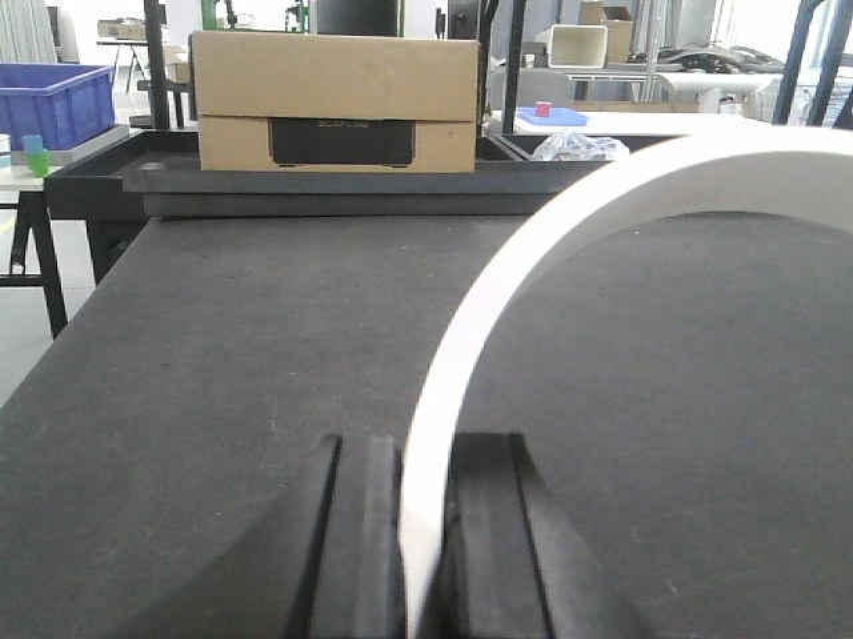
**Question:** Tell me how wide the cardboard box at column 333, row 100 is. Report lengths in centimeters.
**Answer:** I'd estimate 21 centimeters.

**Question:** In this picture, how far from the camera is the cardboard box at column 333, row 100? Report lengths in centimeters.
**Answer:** It's 106 centimeters away.

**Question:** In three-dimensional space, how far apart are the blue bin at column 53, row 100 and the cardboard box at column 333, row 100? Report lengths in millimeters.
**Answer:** Roughly 872 millimeters in a straight line.

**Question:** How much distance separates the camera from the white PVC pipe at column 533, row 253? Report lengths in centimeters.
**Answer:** Its depth is about 12 centimeters.

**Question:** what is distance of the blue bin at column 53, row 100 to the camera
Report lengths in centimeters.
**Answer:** Maybe 155 centimeters.

